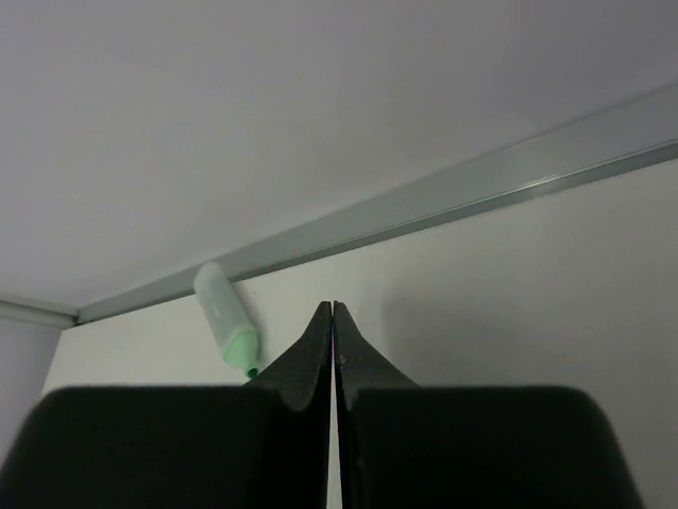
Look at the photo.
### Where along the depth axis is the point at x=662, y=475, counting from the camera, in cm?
9.2cm.

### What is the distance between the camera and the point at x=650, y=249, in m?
0.108m.

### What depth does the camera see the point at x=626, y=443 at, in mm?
98mm.

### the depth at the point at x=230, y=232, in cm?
28.0cm.

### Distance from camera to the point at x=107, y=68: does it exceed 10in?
No.

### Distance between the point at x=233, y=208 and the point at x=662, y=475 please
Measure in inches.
8.6in.

